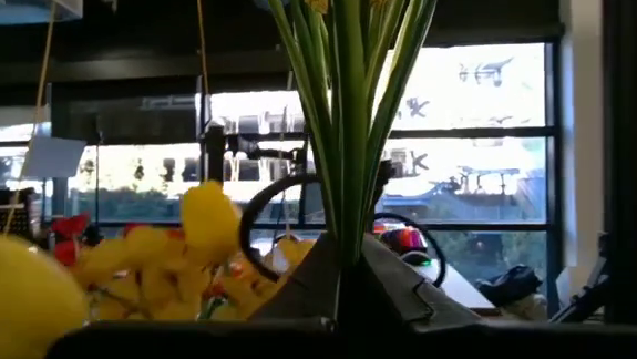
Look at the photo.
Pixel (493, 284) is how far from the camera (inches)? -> about 119.8 inches
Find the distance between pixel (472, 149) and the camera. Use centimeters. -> about 332.6 centimeters
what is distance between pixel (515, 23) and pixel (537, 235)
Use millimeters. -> about 1860 millimeters
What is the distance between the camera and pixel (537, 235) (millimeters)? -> about 3226 millimeters
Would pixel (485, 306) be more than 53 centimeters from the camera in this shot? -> yep
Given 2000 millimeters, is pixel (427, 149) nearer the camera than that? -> nope
